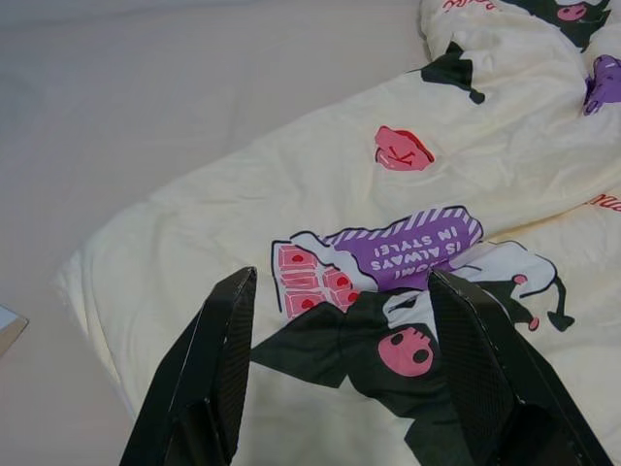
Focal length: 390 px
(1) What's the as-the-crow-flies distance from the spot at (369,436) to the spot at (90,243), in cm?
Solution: 26.7 cm
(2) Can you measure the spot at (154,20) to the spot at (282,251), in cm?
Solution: 70.8 cm
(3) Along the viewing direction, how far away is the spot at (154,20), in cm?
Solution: 80.8 cm
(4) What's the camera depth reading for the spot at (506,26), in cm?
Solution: 55.6 cm
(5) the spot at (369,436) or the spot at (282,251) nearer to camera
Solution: the spot at (369,436)
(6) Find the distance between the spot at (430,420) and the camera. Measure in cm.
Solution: 26.3 cm
